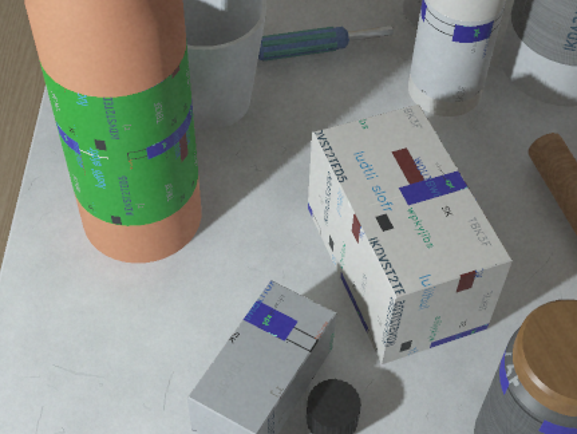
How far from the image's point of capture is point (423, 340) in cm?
56.6

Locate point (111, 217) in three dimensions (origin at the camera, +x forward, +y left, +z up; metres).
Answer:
(0.574, 0.103, 0.000)

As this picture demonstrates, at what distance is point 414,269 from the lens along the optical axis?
0.520 meters

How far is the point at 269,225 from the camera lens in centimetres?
63.0

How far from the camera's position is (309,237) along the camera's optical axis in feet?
2.049

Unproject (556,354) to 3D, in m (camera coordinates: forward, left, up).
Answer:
(0.452, -0.126, -0.065)

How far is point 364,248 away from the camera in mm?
539

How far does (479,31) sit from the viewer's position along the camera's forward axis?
24.60 inches

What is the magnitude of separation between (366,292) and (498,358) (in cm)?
9.2

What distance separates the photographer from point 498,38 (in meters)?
0.738

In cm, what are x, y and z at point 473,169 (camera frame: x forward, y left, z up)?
(66.1, -12.6, 3.3)

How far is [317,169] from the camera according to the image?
1.926 ft

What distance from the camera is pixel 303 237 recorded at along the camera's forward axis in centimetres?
62.5
